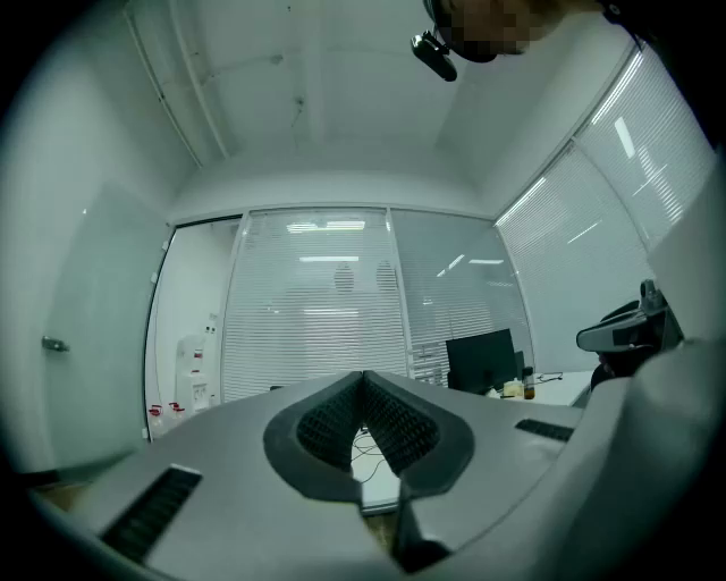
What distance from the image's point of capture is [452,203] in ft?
5.96

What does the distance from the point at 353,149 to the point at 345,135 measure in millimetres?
338

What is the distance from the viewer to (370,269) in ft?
4.49

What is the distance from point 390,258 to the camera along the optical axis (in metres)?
1.43

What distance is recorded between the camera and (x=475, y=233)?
172.1 cm

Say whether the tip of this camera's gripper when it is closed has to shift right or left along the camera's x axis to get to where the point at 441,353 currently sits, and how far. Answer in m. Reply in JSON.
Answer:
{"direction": "right", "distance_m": 0.599}

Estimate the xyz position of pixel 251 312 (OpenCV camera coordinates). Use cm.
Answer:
(-81.7, 17.2, 111.5)

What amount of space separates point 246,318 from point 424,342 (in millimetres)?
1331

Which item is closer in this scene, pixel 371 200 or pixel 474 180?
pixel 371 200

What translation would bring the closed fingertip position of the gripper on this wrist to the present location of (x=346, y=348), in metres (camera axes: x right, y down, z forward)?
(-0.125, 0.359, 1.029)

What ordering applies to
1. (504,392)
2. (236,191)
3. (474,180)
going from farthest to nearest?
(474,180) > (236,191) > (504,392)

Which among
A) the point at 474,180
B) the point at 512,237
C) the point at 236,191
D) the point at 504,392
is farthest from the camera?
the point at 474,180

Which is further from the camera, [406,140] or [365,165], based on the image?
[406,140]

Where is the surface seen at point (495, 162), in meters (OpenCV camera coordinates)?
(1.763, -1.696, 1.645)

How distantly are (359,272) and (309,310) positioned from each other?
1.565 ft

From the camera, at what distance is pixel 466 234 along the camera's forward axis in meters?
1.69

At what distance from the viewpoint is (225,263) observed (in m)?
1.22

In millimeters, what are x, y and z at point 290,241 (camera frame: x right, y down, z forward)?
(-610, -404, 1352)

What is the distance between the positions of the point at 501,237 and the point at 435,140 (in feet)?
6.10

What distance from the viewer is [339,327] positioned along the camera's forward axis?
1183mm

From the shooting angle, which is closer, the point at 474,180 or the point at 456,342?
the point at 456,342

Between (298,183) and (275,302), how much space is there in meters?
1.26

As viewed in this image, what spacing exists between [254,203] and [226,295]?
0.93 meters

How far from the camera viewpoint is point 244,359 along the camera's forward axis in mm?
1003

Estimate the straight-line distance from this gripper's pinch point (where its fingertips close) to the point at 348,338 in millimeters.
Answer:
1102

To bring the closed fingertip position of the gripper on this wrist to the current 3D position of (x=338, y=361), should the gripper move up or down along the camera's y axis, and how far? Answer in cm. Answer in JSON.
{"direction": "down", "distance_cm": 43.8}

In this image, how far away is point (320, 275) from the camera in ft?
4.23
